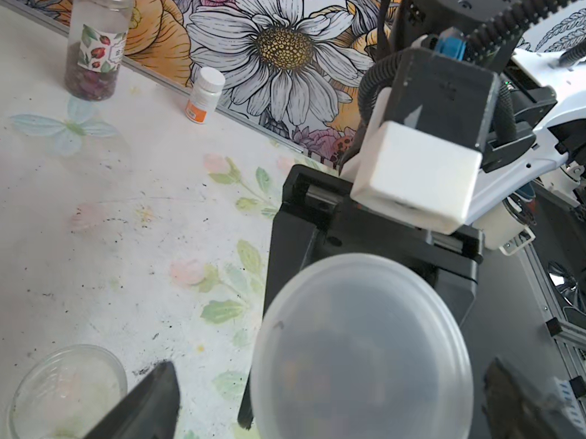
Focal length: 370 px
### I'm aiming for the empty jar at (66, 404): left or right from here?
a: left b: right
a

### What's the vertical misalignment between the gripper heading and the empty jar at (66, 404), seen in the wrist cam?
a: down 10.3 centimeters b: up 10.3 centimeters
a

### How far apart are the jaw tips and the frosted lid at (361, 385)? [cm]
0.7 centimeters

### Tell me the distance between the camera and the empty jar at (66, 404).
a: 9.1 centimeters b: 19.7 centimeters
b

